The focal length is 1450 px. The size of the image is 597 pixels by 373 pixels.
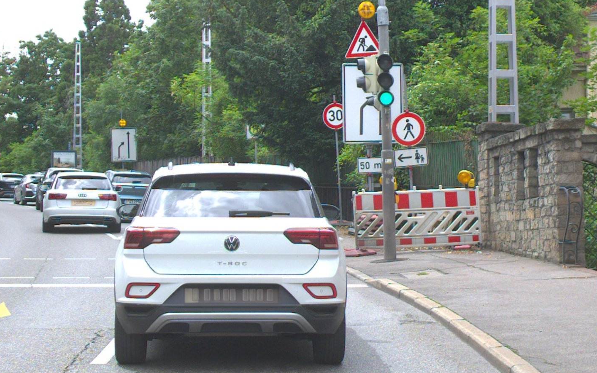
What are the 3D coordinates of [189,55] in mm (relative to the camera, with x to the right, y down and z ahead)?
(-5094, -6058, 67527)

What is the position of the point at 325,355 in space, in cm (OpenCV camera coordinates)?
(20, 125, 1080)

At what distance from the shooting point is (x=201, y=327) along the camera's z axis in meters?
10.1

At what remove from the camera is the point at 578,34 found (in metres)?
36.6

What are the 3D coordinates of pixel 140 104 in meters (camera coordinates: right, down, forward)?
(-7.66, -3.94, 69.98)

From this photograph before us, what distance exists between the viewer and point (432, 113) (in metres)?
30.1

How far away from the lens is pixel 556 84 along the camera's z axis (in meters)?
30.6

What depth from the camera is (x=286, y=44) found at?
34387 mm

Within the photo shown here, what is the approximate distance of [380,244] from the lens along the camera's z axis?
2421 centimetres

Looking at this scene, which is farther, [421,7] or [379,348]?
[421,7]

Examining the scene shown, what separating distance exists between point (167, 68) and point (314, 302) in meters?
60.6

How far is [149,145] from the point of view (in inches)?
2737

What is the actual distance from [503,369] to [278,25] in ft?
84.0

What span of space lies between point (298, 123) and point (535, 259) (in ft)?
59.5

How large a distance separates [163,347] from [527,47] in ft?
69.7

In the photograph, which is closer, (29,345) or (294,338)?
(294,338)

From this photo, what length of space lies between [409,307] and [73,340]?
4699mm

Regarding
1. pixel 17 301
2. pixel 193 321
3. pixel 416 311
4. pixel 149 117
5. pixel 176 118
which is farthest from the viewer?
pixel 176 118

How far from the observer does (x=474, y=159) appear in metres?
25.7

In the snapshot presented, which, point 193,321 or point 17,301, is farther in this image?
point 17,301

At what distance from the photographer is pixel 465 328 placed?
538 inches

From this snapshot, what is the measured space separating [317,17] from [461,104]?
609 cm

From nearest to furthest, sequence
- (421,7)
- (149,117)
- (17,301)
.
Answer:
(17,301), (421,7), (149,117)
